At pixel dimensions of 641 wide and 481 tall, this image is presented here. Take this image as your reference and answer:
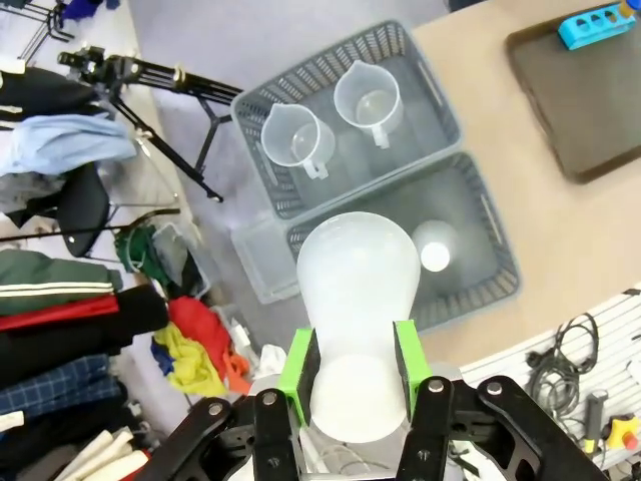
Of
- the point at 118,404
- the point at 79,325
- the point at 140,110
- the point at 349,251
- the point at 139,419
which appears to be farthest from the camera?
the point at 139,419

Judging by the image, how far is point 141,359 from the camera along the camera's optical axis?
2.004m

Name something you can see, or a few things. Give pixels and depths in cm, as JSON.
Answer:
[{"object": "translucent white conical flask", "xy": [358, 270], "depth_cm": 18.8}]

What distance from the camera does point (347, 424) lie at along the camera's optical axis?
0.124 m

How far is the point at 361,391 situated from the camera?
124mm

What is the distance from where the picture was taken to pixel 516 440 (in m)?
0.077

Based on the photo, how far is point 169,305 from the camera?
1.657 m

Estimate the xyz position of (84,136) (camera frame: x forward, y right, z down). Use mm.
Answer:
(1413, -1131, -519)

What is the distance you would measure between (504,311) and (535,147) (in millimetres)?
291

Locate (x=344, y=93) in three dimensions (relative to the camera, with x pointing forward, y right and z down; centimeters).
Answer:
(52.2, 3.2, -23.2)

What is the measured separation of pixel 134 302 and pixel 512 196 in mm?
1376

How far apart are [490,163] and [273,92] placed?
384 mm

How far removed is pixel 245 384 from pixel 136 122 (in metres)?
1.191

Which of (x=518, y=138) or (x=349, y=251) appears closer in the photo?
(x=349, y=251)

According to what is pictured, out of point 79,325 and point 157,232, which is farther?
point 157,232

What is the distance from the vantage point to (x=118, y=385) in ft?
3.573

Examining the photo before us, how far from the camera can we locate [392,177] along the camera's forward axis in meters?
0.489

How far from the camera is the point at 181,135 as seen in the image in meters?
1.730
